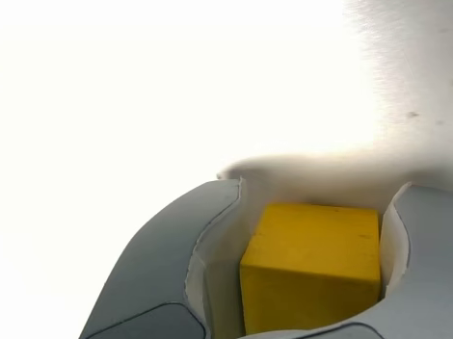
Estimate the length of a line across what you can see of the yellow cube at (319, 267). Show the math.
Real size ≈ 4.0 cm
Opposite edges: (240, 269), (379, 266)
Size in the image = √((379 - 240)² + (269 - 266)²) = 139 px
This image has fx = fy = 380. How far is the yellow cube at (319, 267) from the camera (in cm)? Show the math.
Depth = focal length · real size / size in the image = 380 · 4.0 / 139 = 10.9 cm
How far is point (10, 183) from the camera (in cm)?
18.5
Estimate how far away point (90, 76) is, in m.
0.142
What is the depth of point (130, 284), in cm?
8.3
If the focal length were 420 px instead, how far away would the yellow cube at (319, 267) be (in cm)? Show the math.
Depth = focal length · real size / size in the image = 420 · 4.0 / 139 = 12.1 cm
